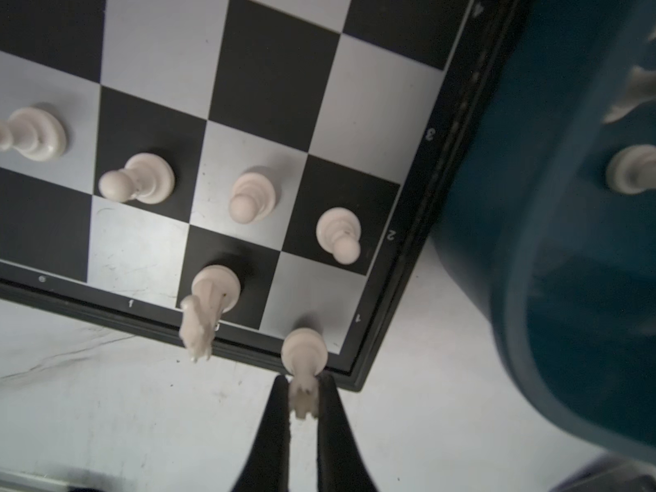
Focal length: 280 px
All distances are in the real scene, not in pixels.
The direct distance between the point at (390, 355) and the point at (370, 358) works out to 33 millimetres.
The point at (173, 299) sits 107 millimetres from the camera.
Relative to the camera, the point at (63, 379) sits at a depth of 138 millimetres.
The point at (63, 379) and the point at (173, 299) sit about 99 millimetres from each other.
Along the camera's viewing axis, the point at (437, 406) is 164 millimetres out.
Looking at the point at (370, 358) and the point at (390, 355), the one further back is the point at (390, 355).
